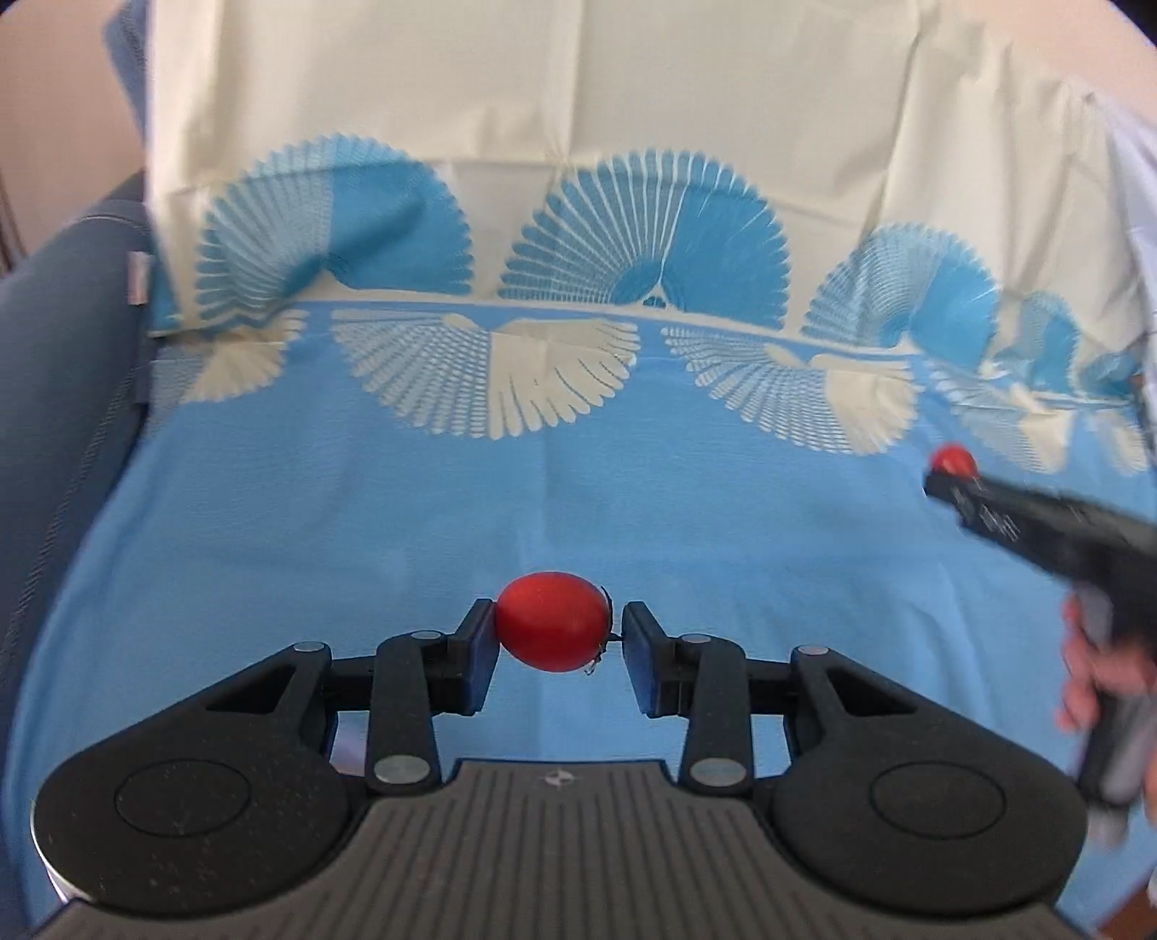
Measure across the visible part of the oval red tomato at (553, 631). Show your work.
Physical size ≈ 2.6 cm
Edge pixels: (553, 572), (553, 672)
Size in pixels = 672 - 572 = 100 px
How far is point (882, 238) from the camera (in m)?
0.427
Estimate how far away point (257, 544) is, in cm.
30.6
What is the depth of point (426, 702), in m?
0.078
